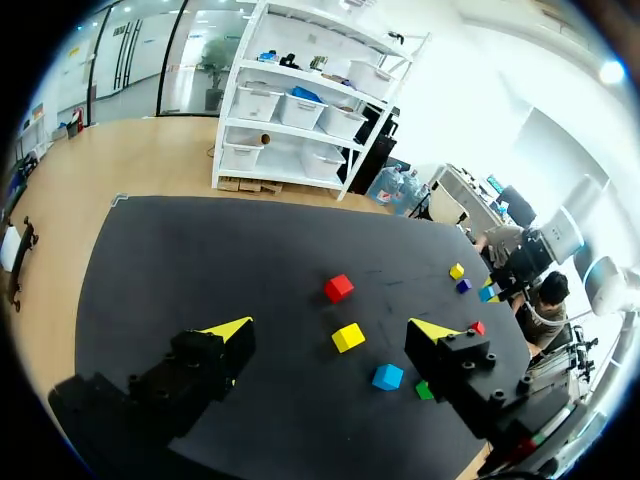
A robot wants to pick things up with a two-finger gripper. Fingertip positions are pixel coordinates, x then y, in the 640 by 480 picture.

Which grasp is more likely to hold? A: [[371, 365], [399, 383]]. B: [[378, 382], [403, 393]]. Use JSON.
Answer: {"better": "A", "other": "finger_hits_object"}

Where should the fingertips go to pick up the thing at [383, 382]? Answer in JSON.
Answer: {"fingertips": [[376, 397], [391, 362]]}

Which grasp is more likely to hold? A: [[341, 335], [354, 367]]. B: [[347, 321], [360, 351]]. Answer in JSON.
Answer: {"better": "B", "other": "finger_hits_object"}

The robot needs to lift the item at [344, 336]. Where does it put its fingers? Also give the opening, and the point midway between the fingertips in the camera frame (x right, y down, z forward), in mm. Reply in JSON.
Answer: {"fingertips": [[336, 317], [355, 362]], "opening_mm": 75, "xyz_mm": [24, 140, 286]}

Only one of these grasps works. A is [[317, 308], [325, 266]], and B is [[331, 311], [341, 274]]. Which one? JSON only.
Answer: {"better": "B", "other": "slips"}

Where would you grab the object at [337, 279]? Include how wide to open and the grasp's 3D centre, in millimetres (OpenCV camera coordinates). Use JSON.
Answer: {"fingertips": [[324, 274], [348, 309]], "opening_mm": 71, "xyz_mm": [11, 77, 338]}

